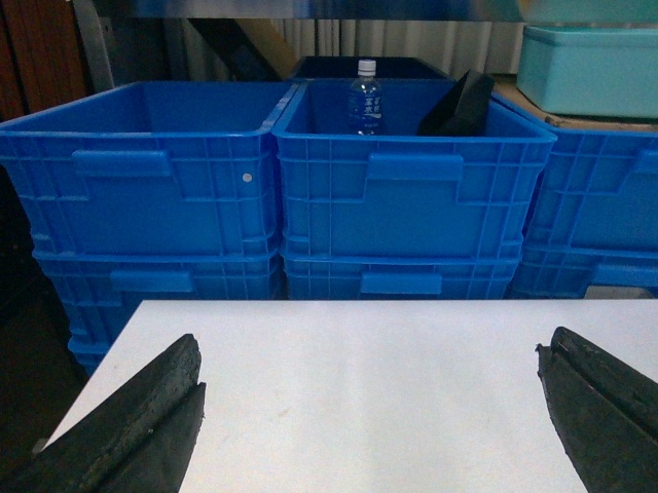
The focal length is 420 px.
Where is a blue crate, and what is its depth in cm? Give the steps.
Position in the image: (396, 194)
Endpoints: (282, 167), (540, 170)
Size in the image = sqrt((540 - 282)**2 + (170 - 167)**2) = 258 px
Real size ~ 29.3 cm
Distance = focal length * real size / size in the image = 420 * 29.3 / 258 = 47.7 cm
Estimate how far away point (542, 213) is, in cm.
54.0
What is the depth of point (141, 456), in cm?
7.4
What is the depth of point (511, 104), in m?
0.627
